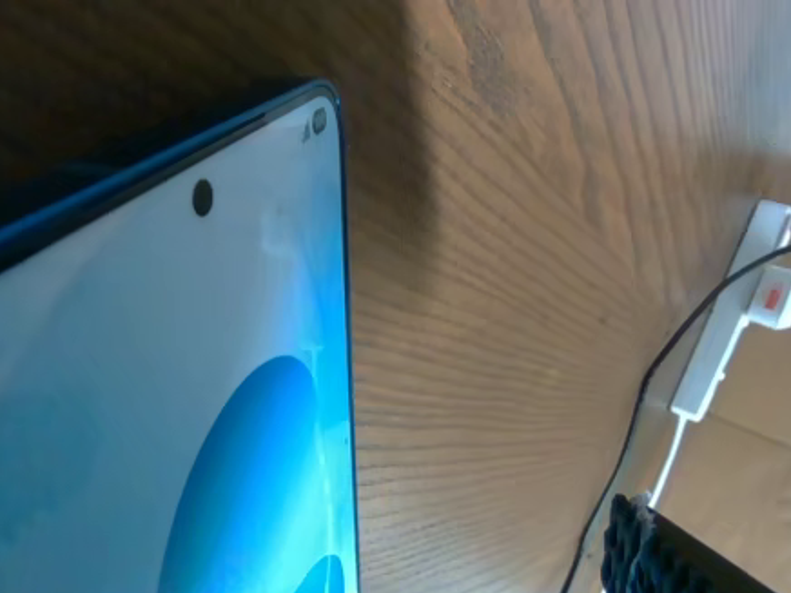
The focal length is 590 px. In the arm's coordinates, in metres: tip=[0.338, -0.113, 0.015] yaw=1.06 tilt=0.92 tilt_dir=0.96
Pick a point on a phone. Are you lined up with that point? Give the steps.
Phone: at (86, 425)
Spot straight below the gripper: (317, 484)
Gap right in the image ≈ -0.034 m
Gap up in the image ≈ 0.038 m
Image right, in the arm's axes = (cos(yaw), sin(yaw)) = (cos(1.06), sin(1.06)) = (0.489, 0.872)
Image up, in the arm's axes = (-sin(yaw), cos(yaw)) = (-0.872, 0.489)
Move = gap right · image right + gap up · image up = -0.034 · (0.489, 0.872) + 0.038 · (-0.872, 0.489) = (-0.050, -0.011) m
Goal = tip + move = (0.338, -0.113) + (-0.050, -0.011) = (0.288, -0.124) m
Length of the move = √((-0.050)² + (-0.011)²) = 0.051 m
Lined up (within 0.02 m)? 0.051 ≥ 0.02, so no
